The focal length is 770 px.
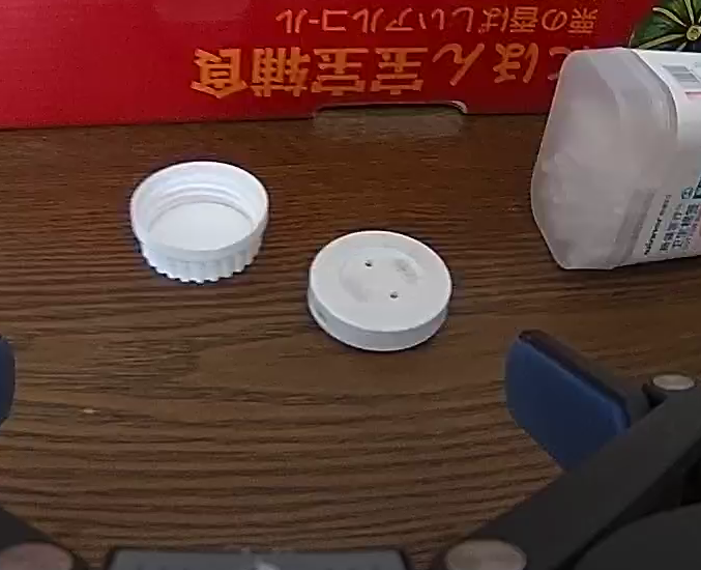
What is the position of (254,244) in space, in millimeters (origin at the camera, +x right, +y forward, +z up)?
(-28, 226, 12)

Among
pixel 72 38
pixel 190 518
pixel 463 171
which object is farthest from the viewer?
pixel 463 171

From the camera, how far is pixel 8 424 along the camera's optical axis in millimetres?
184

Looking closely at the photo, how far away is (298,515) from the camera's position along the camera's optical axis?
17.6 cm

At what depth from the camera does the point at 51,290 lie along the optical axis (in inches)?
8.56

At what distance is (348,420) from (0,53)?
173mm

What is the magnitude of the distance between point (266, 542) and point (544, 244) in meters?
0.134

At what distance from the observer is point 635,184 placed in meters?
0.209

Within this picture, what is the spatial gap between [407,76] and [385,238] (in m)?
0.079

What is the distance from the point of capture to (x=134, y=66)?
25.7 centimetres

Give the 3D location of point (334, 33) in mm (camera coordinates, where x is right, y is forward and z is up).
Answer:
(-5, 260, 87)

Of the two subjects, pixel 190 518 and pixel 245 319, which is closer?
pixel 190 518

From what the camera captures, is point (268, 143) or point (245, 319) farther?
point (268, 143)

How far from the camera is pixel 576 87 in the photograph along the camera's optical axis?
213 mm

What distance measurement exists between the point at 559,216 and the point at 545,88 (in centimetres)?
8.5

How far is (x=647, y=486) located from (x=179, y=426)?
0.443ft

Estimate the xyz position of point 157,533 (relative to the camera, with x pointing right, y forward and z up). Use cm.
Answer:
(-4.2, 16.9, -5.8)

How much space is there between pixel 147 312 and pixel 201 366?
0.025 m

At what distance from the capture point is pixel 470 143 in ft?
0.937

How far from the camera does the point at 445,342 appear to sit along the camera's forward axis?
0.217 m

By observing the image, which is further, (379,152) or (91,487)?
(379,152)

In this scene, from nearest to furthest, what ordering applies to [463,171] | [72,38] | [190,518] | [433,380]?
[190,518]
[433,380]
[72,38]
[463,171]

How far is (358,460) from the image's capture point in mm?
188
